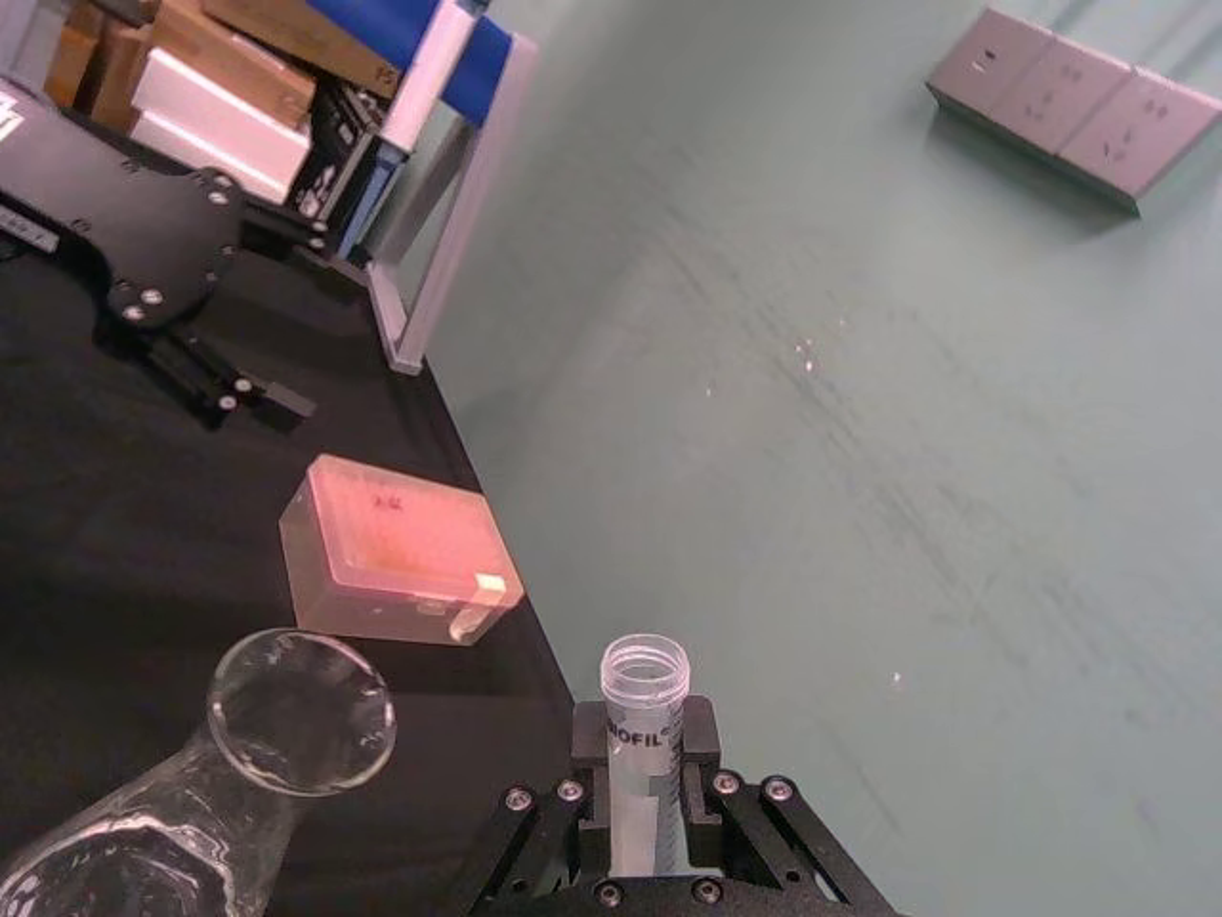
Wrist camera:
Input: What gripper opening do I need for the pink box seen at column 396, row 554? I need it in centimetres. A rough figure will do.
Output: 9 centimetres
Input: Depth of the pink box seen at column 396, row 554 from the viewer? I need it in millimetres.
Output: 388 millimetres
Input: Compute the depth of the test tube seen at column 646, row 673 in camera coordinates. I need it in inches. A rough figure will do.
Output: 6 inches
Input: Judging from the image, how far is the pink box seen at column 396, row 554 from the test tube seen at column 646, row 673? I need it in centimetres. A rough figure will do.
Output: 27 centimetres
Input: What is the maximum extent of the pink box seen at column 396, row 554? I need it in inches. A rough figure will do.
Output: 5 inches
